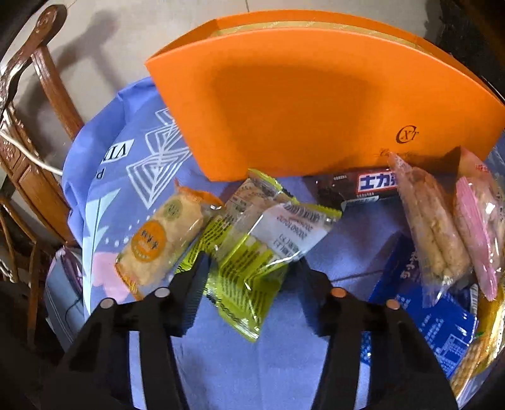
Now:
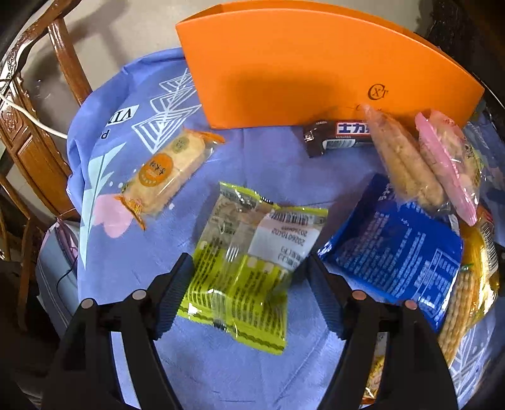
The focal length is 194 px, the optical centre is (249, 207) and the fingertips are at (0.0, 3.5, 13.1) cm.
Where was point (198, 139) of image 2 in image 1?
[192, 205]
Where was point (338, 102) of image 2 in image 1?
[360, 148]
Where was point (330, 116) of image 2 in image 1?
[350, 165]
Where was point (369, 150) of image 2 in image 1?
[392, 202]
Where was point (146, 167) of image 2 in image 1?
[138, 237]
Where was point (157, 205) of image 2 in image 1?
[153, 282]
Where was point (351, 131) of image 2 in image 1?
[374, 185]
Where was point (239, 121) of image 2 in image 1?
[240, 173]
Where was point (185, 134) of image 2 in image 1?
[177, 196]
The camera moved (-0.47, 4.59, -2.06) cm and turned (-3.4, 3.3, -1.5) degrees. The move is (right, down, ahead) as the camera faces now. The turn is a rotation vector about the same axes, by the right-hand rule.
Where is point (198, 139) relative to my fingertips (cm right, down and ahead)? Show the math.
Same point in image 1: (192, 205)
Lens distortion: small
Without the rotation = (192, 205) rotated by (3.4, -3.3, 1.5) degrees = (180, 192)
Shift in y = 192 - 139 = 53 px
Pixels from centre = 192 - 207 = -15 px
Depth = (focal length * move down - pixels from centre * move ahead) / shift = (194 * 4.59 - (-15) * (-2.06)) / 53 = (890.46 - 30.9) / 53 = 859.56 / 53 = 16.2 cm
Right of the camera ≈ -4.6 cm
Down from the camera ≈ -6.1 cm
Offset = (right, down, depth) - fingertips = (-4.6, -6.1, 16.2) - (0.0, 3.5, 13.1) = (-4.6, -9.6, 3.1) cm
If I closed now, would that point be between the fingertips? no
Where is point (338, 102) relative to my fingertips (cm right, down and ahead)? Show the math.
Same point in image 1: (360, 148)
Lens distortion: too large to triangulate
Estimated depth ≈ 13.9 cm
Right of the camera ≈ 7.8 cm
Down from the camera ≈ -9.2 cm
Offset = (right, down, depth) - fingertips = (7.8, -9.2, 13.9) - (0.0, 3.5, 13.1) = (7.8, -12.7, 0.8) cm
If I closed now, would that point be between the fingertips? no
